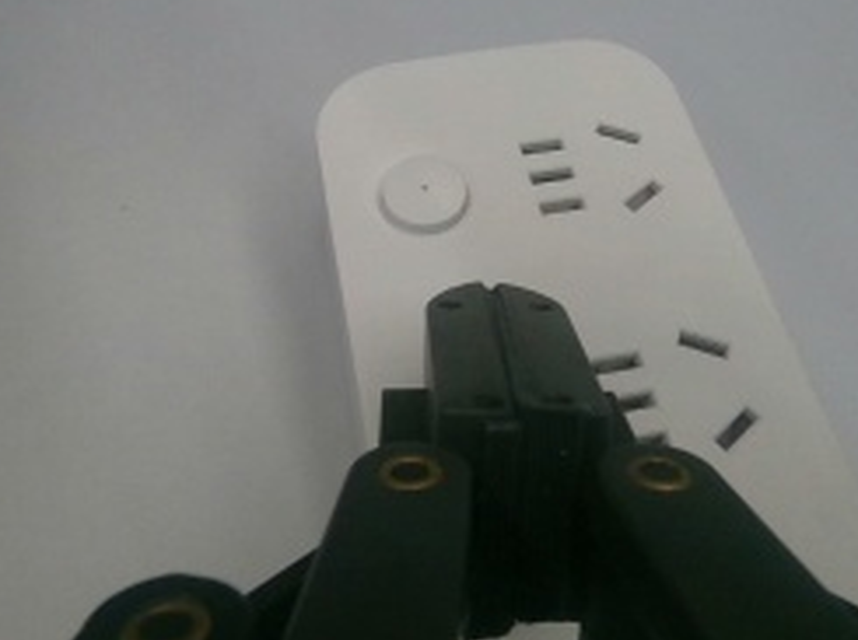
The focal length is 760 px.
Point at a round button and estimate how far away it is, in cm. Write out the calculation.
Location: (425, 187)
Edge pixels: (379, 195), (467, 195)
Size in the image = 467 − 379 = 88 px
True size ≈ 1.5 cm
Distance from the camera = focal length × true size ÷ size in the image = 760 × 1.5 ÷ 88 = 13.0 cm
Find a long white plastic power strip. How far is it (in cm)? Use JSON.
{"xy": [516, 166], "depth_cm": 13.3}
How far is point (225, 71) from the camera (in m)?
0.186
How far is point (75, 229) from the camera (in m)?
0.164
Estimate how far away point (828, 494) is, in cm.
10.7
